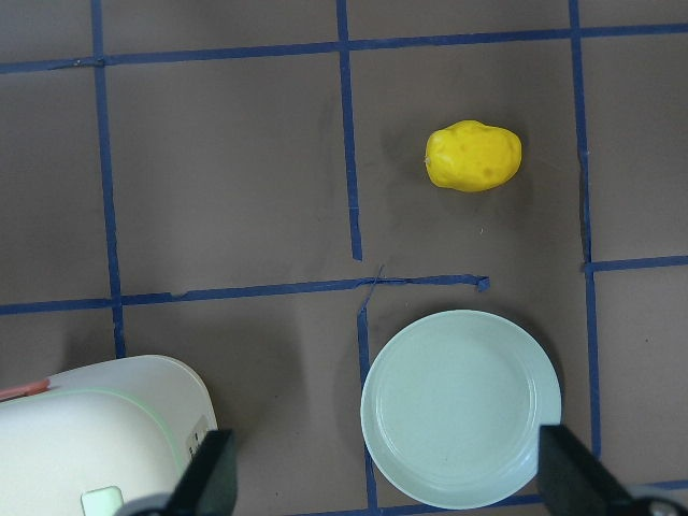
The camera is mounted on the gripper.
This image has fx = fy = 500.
> Tell me the distance from the camera to the point at 388,403. [centimetres] Round it. Reply in plain English.
Looks like 50cm.
> how far between the point at 253,122 and the point at 129,317
[centimetres] Round it. Reply in plain English.
About 23cm apart.
> Estimate the camera's range to the point at 253,122. [centimetres] Round it. Reply in plain English.
Approximately 50cm.
